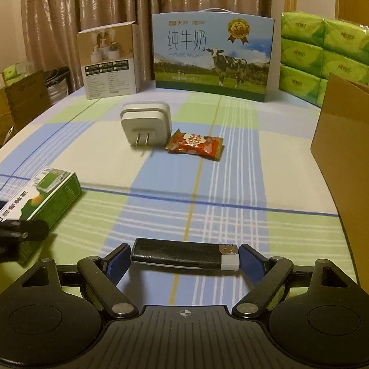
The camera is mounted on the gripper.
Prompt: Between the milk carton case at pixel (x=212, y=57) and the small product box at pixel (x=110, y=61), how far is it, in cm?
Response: Just about 22.9 cm.

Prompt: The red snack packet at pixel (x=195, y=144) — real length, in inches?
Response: Approximately 2.7 in.

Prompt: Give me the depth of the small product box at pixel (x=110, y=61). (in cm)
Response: The camera is 39.2 cm from the small product box at pixel (x=110, y=61).

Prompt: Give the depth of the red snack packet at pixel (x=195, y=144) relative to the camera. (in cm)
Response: Maybe 26.0 cm.

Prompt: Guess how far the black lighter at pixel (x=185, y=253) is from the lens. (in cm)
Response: 14.4 cm.

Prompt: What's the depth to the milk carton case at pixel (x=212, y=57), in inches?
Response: 15.3 in or so.

